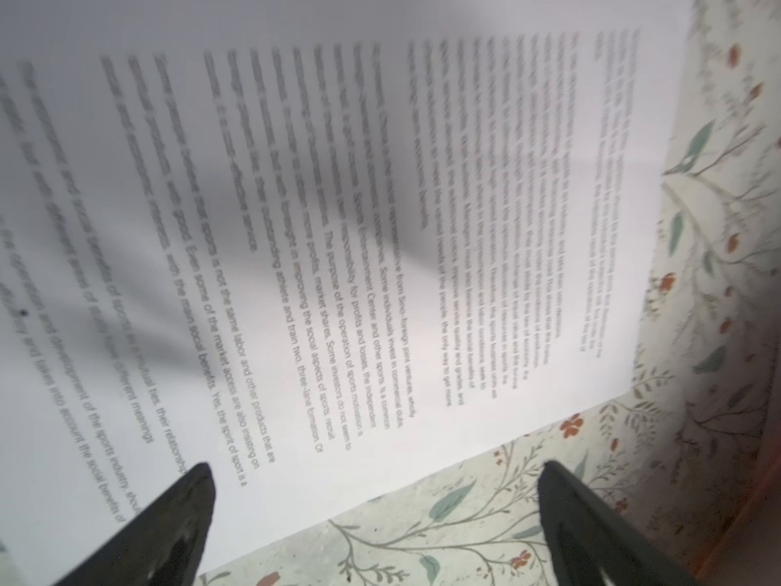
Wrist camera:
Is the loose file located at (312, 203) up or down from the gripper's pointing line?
up

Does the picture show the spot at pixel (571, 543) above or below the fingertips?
below

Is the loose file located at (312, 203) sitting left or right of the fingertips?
left

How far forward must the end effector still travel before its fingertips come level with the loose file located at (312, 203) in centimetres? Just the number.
5.4

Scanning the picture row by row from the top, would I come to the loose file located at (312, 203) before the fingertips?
yes

